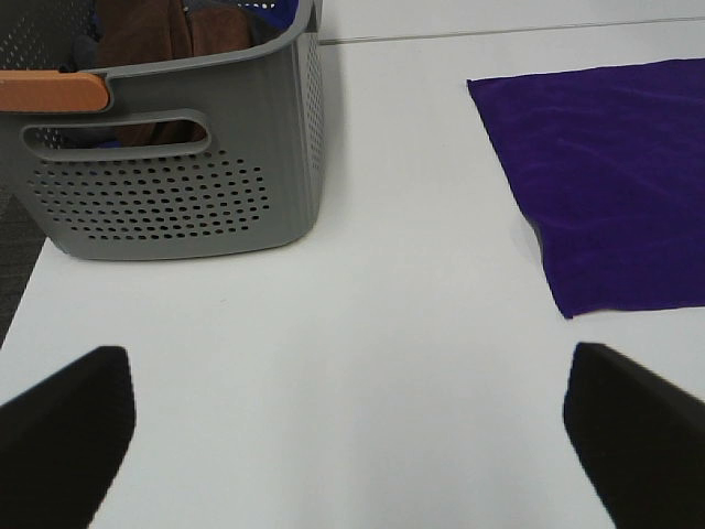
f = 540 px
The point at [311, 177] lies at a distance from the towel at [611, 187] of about 10.7 in.
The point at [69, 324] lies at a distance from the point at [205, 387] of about 5.2 in.
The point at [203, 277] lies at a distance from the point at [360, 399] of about 6.9 in.
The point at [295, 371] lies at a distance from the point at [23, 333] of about 8.8 in.
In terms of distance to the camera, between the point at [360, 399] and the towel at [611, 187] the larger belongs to the towel at [611, 187].
